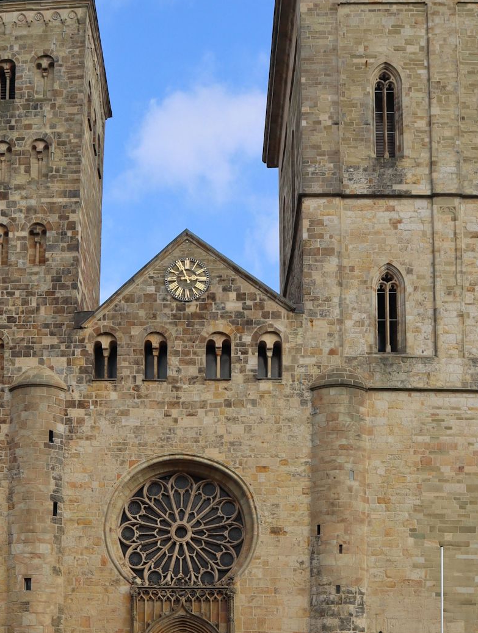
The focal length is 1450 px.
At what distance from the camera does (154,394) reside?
37805 millimetres

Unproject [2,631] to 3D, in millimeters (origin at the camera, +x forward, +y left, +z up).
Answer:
(36302, 5887, -7847)

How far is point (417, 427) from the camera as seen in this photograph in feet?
122

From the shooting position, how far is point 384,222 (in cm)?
3886

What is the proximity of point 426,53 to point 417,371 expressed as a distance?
9.12m

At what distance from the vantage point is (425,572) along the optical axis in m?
36.3

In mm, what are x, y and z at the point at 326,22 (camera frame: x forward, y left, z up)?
(40399, -2452, 8249)

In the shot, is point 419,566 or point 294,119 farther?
point 294,119

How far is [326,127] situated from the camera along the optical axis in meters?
39.5

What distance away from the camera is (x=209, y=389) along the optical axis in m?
37.7

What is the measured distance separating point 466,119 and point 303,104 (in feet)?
14.9

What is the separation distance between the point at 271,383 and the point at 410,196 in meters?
6.41

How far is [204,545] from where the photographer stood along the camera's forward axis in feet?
122

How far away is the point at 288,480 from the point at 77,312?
7295 millimetres

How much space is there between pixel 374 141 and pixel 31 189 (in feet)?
31.4

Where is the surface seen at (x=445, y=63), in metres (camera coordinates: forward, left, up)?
(40.03, -5.76, 7.03)

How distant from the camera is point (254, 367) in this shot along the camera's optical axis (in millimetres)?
37736

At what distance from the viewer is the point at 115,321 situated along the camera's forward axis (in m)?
38.2

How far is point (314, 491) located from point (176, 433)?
3895 millimetres
